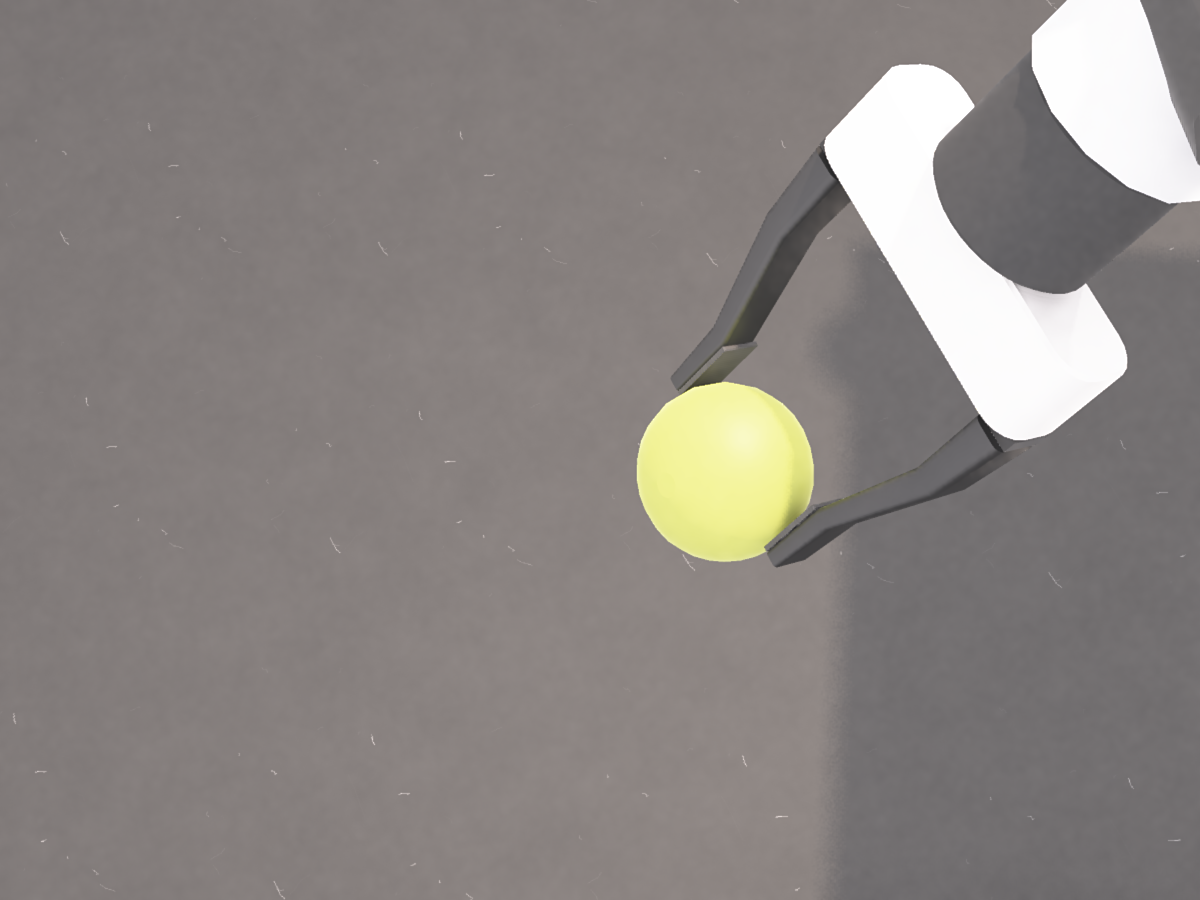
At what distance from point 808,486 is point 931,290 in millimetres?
110

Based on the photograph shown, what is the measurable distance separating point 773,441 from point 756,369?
125.4 centimetres

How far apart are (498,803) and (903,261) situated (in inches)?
47.37

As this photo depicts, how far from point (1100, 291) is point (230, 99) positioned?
0.873m

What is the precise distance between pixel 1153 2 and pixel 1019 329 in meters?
0.115

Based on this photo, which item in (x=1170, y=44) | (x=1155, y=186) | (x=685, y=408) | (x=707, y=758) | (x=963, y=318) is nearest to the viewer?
(x=1170, y=44)

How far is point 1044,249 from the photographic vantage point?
0.658 meters

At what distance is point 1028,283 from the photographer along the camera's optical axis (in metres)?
0.669

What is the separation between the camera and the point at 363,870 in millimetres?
1819

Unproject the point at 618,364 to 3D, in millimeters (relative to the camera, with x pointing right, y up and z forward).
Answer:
(17, 79, 2030)

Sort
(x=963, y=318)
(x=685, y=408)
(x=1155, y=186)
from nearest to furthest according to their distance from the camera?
(x=1155, y=186)
(x=963, y=318)
(x=685, y=408)

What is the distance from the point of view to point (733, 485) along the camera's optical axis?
762 mm

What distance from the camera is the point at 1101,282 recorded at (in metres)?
2.032

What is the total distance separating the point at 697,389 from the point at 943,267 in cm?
12.6

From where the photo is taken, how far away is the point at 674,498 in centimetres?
77.2

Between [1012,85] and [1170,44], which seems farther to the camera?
[1012,85]

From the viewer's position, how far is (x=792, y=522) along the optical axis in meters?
0.767

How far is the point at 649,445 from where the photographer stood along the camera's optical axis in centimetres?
78.2

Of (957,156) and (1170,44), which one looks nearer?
(1170,44)

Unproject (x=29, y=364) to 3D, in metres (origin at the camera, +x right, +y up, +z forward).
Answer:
(-0.537, 0.080, 2.080)

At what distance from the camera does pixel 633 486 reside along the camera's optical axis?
1.969 m

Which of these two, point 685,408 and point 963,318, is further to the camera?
point 685,408

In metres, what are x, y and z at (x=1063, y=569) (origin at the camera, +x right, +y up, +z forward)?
(0.398, -0.103, 1.899)
